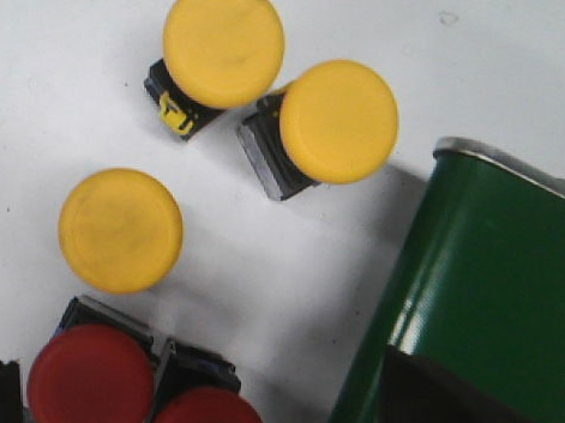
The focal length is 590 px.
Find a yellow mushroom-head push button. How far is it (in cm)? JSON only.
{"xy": [328, 128], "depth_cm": 18.5}
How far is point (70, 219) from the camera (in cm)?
17.8
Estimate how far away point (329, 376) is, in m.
0.267
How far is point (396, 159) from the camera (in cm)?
26.6
